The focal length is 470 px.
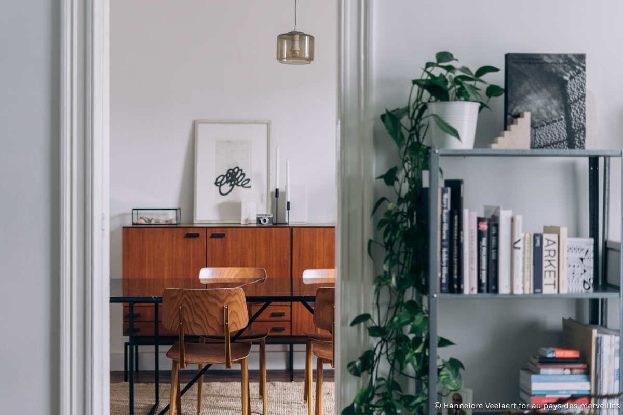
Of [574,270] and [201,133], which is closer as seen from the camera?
[574,270]

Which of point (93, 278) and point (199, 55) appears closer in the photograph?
point (93, 278)

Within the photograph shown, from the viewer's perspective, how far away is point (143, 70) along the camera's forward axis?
4.09 meters

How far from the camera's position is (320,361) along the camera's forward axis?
2820mm

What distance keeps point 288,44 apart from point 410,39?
5.47 feet

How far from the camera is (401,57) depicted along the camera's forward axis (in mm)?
1612

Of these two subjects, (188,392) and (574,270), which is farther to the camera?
(188,392)

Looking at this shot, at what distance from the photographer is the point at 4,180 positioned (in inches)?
65.2

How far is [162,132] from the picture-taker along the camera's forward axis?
409 cm

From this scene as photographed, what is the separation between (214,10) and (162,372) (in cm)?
310

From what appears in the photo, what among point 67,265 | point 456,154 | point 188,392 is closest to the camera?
point 456,154

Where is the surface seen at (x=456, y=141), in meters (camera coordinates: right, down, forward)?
(0.44, -0.20, 1.43)

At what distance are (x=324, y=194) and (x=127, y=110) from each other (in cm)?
186

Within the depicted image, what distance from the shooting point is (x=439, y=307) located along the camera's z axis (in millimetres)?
1647

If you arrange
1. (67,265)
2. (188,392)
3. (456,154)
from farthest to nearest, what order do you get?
(188,392)
(67,265)
(456,154)

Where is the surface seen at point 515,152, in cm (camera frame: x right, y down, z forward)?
(60, -16, 138)

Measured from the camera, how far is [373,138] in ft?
5.21

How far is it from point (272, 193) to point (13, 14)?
2608mm

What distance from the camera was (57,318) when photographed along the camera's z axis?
1.67 metres

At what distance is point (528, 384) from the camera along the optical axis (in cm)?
153

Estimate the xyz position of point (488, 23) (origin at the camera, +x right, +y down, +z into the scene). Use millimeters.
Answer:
(614, -639, 1635)

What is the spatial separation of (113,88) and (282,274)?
2.18 metres

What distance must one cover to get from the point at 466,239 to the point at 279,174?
2824 mm
